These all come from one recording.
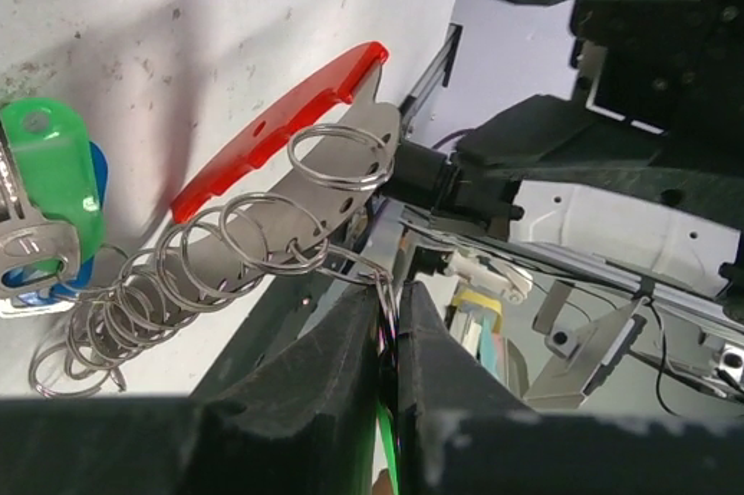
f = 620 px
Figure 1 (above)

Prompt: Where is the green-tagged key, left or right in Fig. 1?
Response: Left

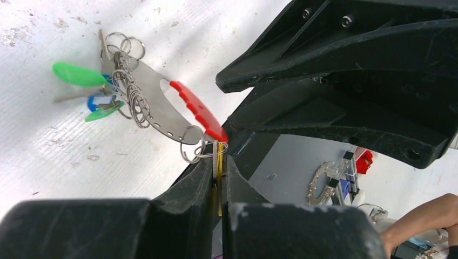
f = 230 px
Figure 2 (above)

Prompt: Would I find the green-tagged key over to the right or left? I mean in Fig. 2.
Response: Left

